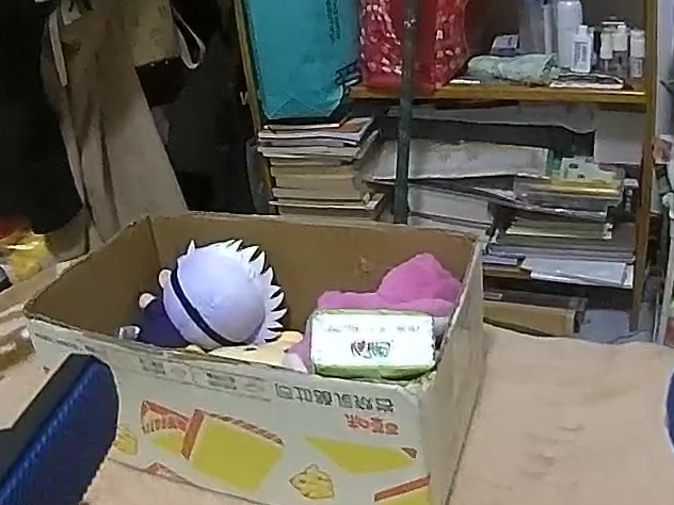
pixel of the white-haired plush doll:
<221, 290>
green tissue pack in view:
true
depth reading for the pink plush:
374 mm
